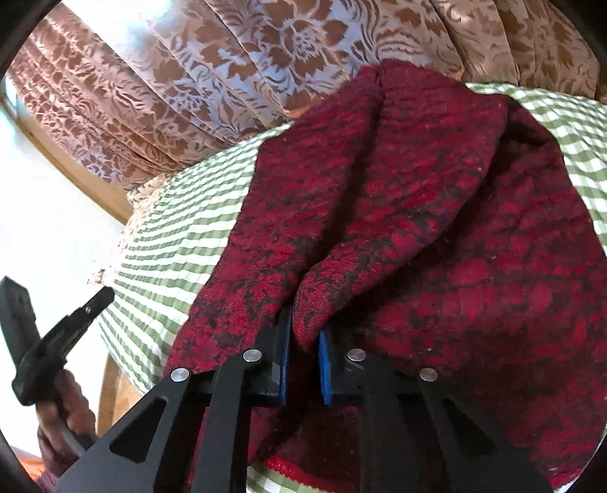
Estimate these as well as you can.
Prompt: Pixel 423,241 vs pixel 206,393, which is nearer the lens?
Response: Pixel 206,393 is closest.

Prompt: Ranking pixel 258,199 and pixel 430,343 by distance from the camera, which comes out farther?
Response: Probably pixel 258,199.

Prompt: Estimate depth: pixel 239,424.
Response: Pixel 239,424 sits about 1.9 inches away.

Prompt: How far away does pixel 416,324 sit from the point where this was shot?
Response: 4.8 inches, roughly.

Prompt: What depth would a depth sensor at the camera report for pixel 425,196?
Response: I'd estimate 5.5 inches.

